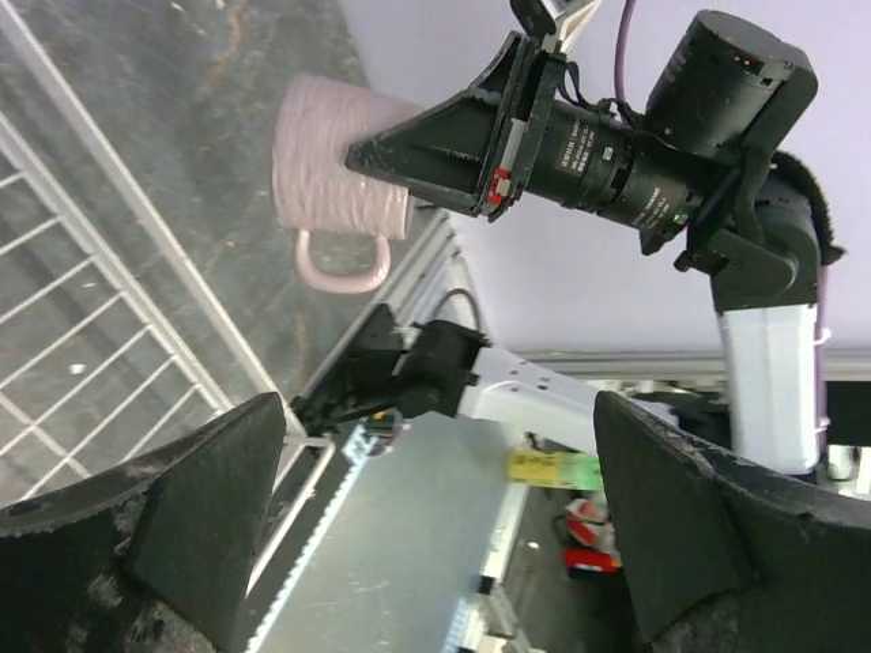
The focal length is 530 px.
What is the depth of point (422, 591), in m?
0.694
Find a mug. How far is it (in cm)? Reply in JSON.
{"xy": [324, 114], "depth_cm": 30.9}
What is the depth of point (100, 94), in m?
0.355
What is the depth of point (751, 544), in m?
0.071
